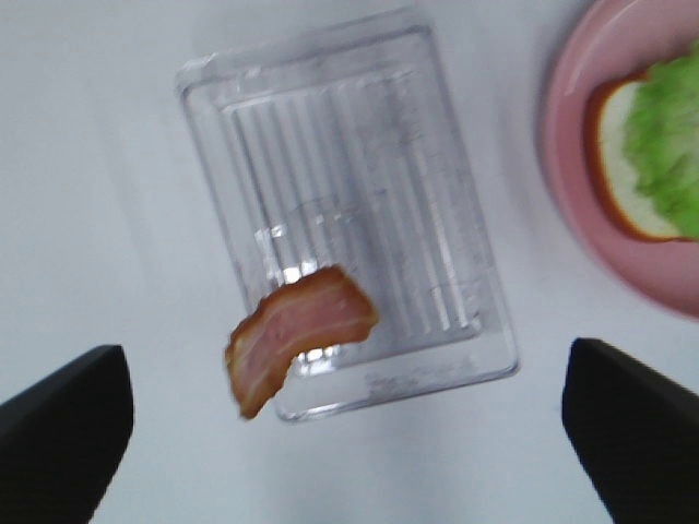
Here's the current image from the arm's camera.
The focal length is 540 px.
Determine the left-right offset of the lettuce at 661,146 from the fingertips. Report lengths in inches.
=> 6.7 in to the right
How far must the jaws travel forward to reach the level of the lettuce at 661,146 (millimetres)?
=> roughly 187 mm
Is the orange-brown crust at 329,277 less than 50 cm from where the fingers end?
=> yes
